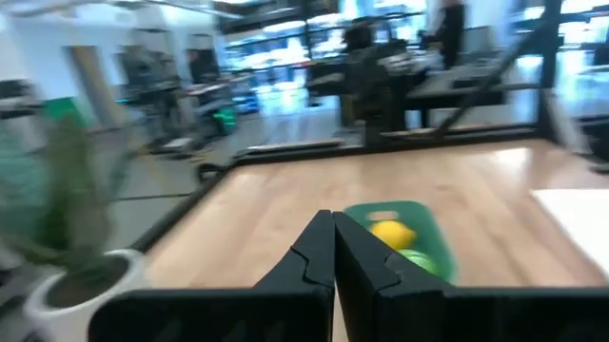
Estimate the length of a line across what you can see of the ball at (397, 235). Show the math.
Actual span ~ 4.4 cm
Edges: (379, 222), (410, 245)
Span in pixels = sqrt((410 - 379)**2 + (245 - 222)**2) = 39 px
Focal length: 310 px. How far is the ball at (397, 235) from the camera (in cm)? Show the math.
Distance from the camera = focal length * actual span / span in pixels = 310 * 4.4 / 39 = 35.0 cm
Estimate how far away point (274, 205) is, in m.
0.57
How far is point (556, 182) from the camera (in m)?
0.48
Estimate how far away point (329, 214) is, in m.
0.10
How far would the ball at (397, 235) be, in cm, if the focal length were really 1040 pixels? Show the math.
Distance from the camera = focal length * actual span / span in pixels = 1040 * 4.4 / 39 = 117.3 cm
